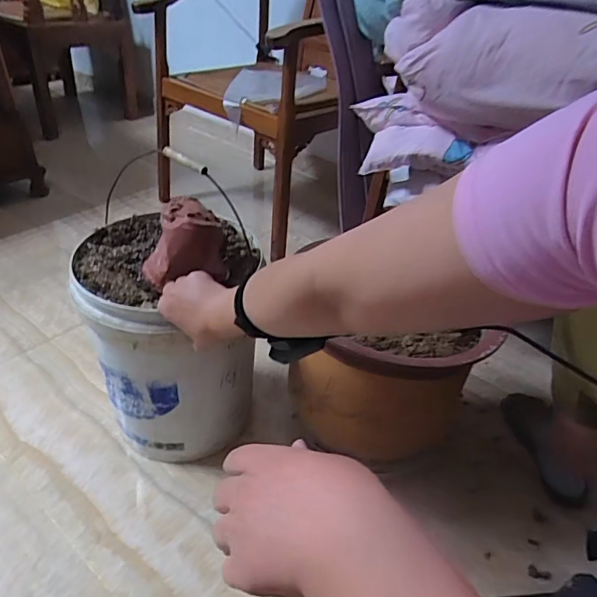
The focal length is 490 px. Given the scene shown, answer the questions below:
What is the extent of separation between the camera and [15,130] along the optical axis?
172.1 centimetres

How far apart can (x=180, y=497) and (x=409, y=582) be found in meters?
0.735

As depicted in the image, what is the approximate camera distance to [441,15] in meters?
0.833

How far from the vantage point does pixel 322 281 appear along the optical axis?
16.17 inches

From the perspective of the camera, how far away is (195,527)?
2.746ft

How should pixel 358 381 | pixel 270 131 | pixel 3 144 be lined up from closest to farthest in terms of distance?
pixel 358 381 < pixel 270 131 < pixel 3 144

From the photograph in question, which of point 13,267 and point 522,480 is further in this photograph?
point 13,267

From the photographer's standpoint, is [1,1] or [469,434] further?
[1,1]

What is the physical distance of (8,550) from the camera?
786 mm

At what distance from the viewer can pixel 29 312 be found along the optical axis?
4.190 ft

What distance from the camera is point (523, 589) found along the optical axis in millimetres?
802

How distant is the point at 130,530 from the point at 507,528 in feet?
2.171

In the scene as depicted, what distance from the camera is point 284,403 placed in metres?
1.106

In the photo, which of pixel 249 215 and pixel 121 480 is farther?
pixel 249 215

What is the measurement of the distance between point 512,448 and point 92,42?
2.493 metres

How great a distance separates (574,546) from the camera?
0.865 metres

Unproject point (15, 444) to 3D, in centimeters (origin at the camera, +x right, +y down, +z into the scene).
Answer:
(-55.0, 28.3, 95.7)

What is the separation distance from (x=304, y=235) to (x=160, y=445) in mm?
1011

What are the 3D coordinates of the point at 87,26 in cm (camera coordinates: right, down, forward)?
(-96.3, -124.0, 224.6)

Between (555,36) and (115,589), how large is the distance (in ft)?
3.518

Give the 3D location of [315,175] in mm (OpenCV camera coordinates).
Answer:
(71, -527, 2104)

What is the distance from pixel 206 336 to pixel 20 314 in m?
0.874

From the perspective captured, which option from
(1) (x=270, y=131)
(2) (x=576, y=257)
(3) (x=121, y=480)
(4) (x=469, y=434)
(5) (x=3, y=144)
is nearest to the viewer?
(2) (x=576, y=257)
